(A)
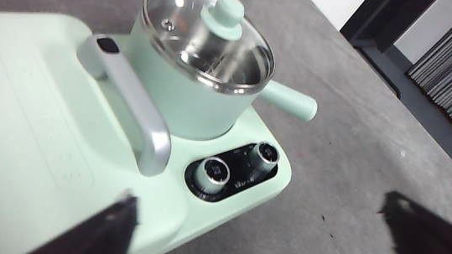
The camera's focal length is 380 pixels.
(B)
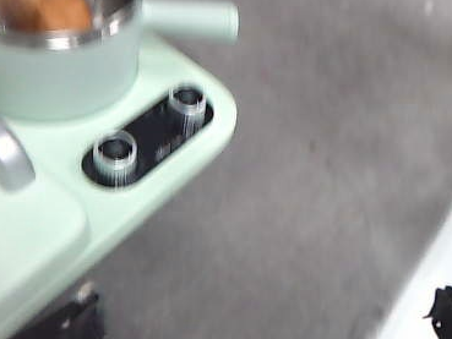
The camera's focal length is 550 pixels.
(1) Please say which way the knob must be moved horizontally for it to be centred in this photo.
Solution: right
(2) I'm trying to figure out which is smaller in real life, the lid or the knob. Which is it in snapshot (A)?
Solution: knob
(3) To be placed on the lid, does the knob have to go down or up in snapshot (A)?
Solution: up
